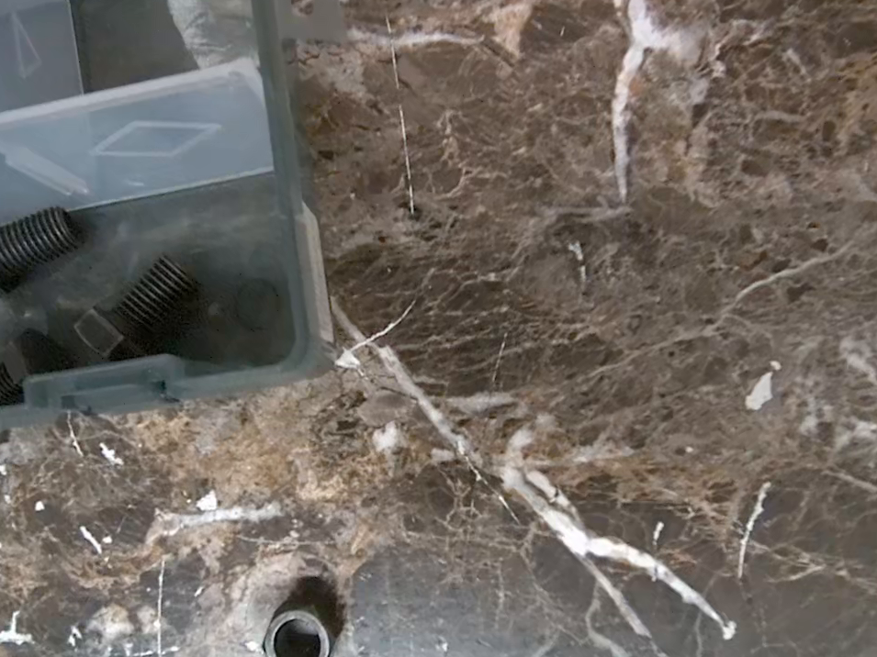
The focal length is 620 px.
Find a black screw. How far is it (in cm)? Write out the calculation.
Location: (131, 330)
Edge pixels: (93, 354), (195, 280)
Span in the image = √((195 - 93)² + (354 - 280)²) = 126 px
Actual span ≈ 3.6 cm
Depth = focal length · actual span / span in the image = 620 · 3.6 / 126 = 17.7 cm
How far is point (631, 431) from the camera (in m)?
0.188
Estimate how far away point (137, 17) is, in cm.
20.2
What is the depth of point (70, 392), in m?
0.155
